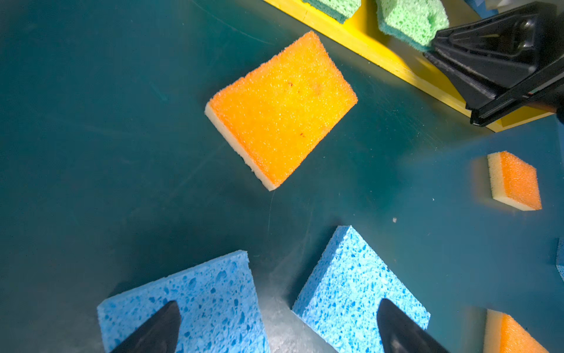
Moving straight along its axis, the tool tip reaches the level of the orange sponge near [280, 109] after 8.9 cm.
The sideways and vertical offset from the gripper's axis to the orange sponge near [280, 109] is 0.4 cm to the right and 7.3 cm up.
